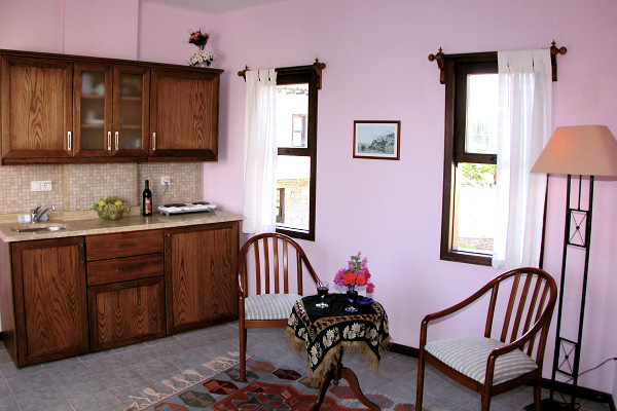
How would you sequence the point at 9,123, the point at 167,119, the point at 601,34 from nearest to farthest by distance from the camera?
the point at 601,34, the point at 9,123, the point at 167,119

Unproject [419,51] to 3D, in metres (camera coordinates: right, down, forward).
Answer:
(0.77, -1.07, 3.57)

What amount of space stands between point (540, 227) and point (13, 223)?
3693 millimetres

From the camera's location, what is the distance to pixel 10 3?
375cm

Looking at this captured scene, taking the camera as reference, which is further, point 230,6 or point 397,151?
point 230,6

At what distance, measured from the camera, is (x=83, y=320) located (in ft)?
12.0

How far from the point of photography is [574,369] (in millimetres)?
2846

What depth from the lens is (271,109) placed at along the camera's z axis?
4270 mm

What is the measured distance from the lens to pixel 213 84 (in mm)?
4438

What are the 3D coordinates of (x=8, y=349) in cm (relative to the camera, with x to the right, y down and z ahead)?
(-215, 104, 369)

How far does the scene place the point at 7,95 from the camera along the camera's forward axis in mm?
3488

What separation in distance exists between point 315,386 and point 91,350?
1.69m

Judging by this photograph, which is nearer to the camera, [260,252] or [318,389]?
[318,389]

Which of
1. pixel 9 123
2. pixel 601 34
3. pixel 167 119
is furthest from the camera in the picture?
pixel 167 119

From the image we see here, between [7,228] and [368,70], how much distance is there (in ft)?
9.26

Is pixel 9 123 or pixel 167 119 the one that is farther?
pixel 167 119

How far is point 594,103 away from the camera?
3.00 meters

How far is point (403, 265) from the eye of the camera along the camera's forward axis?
3770 millimetres

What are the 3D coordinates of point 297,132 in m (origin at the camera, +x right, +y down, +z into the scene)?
(-0.09, -0.62, 4.34)

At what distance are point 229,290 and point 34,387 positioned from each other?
1.63 metres

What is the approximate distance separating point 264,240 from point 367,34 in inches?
67.5

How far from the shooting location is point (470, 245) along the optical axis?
3.58 m

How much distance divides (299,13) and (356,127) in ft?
3.57
